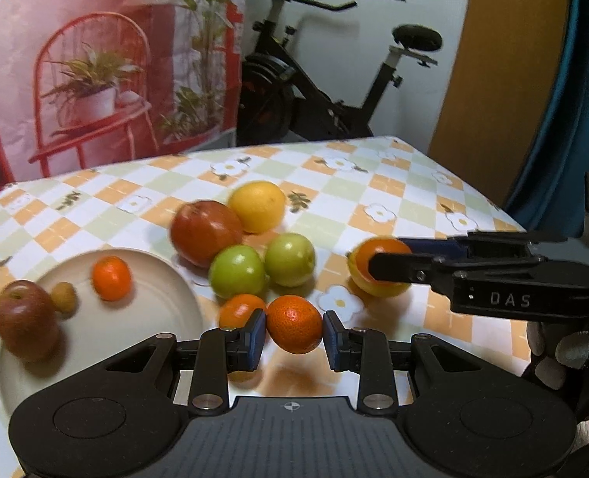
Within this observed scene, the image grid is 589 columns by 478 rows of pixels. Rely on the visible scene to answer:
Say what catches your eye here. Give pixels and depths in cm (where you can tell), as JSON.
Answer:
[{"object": "tan wooden panel", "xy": [503, 74], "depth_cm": 56.7}, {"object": "small tangerine", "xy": [295, 324], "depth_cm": 14.7}, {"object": "plate", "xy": [104, 335], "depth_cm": 19.1}, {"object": "table", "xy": [396, 187], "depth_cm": 43.5}, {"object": "teal curtain", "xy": [574, 114]}]

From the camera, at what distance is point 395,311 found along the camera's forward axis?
0.253 metres

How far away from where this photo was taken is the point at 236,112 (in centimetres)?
128.8

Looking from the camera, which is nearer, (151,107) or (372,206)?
(372,206)

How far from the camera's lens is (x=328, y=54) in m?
1.286

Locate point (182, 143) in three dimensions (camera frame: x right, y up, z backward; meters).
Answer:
(-0.449, 0.384, -1.061)

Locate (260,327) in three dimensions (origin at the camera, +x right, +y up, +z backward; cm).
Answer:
(-1.6, -4.1, -13.0)

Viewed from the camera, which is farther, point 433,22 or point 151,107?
point 433,22

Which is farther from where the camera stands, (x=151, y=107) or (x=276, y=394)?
(x=151, y=107)

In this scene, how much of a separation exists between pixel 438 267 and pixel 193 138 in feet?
3.834

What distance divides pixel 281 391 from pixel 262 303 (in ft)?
0.221

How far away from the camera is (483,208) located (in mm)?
432

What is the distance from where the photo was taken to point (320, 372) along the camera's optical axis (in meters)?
0.202

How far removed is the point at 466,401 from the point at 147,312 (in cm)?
23.2

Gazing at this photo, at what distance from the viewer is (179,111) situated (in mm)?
969

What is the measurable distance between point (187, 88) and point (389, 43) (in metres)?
0.955

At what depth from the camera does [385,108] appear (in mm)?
1329

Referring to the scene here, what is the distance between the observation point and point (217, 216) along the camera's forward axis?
24.8 centimetres
